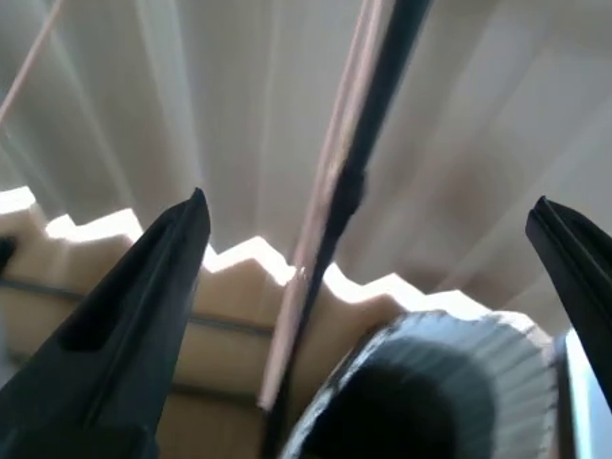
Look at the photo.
The surface at (x=240, y=54) appears at a camera distance of 24.7 inches.
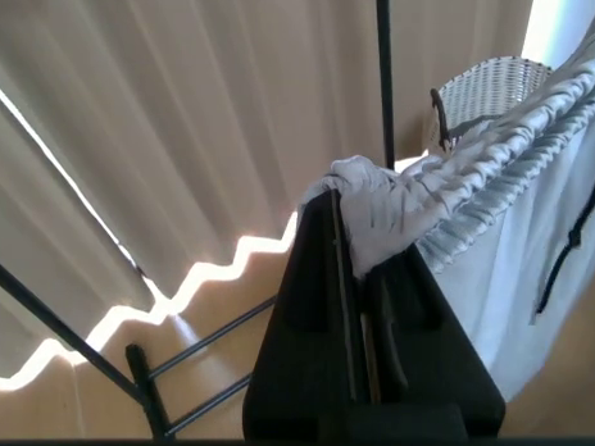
The surface at (x=196, y=141) appears at a camera distance of 39.7 inches.
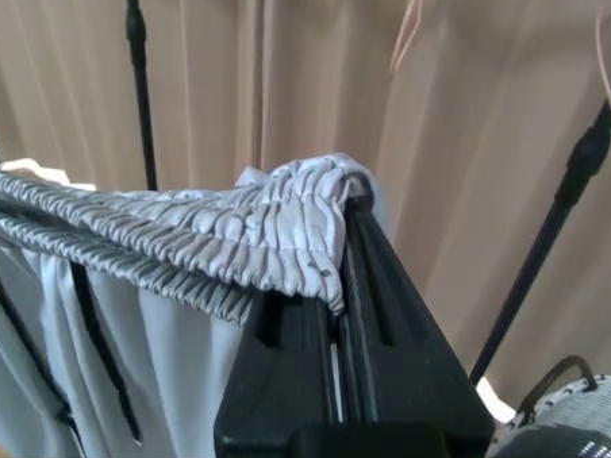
The surface at (x=342, y=10) appears at a camera distance of 31.6 inches.
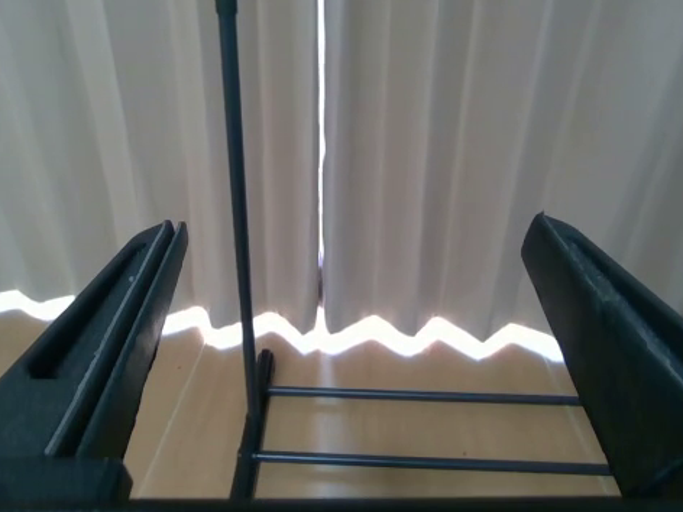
The surface at (x=340, y=308) appears at a camera distance of 44.8 inches.
